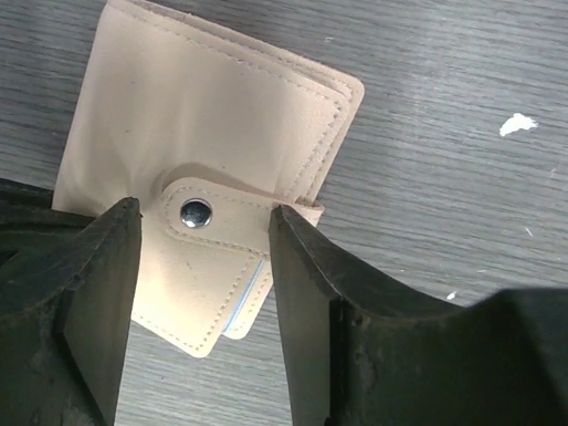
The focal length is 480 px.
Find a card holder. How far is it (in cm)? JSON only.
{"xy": [212, 122], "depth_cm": 13.8}
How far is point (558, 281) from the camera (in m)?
0.16
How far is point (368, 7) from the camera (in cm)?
13.7
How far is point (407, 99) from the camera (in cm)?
14.5
